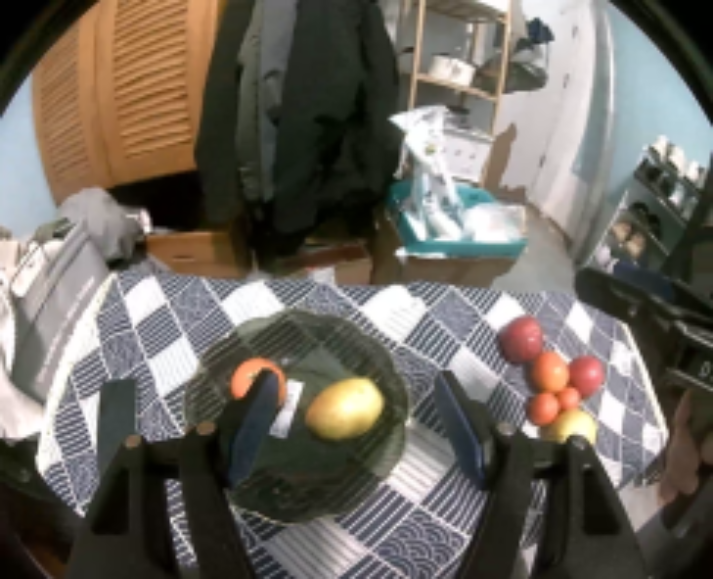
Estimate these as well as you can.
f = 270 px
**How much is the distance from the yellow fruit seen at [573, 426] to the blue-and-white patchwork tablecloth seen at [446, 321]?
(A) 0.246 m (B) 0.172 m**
(A)

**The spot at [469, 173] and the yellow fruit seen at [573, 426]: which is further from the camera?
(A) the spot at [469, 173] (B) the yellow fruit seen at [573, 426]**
(A)

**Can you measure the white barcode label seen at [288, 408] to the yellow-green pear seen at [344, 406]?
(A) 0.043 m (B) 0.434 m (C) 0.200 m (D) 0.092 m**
(D)

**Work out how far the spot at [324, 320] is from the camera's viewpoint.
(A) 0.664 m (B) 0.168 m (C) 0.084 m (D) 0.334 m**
(D)

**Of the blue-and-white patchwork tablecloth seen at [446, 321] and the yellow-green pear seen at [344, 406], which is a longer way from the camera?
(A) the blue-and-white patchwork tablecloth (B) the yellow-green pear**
(A)

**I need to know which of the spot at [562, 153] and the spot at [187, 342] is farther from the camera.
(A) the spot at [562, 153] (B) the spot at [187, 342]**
(A)

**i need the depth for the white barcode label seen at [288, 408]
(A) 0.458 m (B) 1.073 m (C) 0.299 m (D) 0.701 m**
(C)

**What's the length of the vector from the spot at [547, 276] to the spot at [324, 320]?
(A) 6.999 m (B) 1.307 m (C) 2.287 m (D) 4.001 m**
(B)

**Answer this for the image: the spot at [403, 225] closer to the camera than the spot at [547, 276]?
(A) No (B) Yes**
(B)

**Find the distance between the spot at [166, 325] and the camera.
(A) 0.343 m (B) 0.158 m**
(A)

